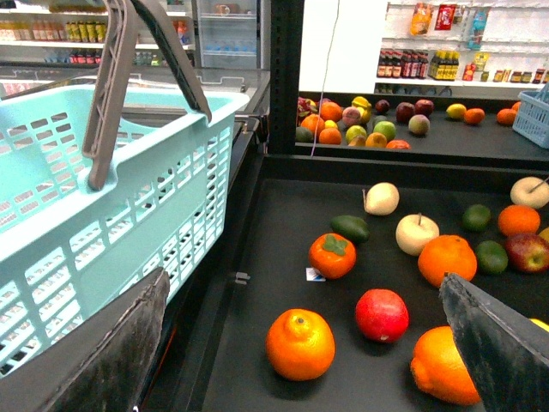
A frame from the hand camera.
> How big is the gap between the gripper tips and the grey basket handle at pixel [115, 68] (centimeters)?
18.5 cm
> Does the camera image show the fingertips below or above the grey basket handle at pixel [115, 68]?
below
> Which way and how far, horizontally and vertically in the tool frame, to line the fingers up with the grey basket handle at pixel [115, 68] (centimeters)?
left: 10.6 cm, up: 4.0 cm
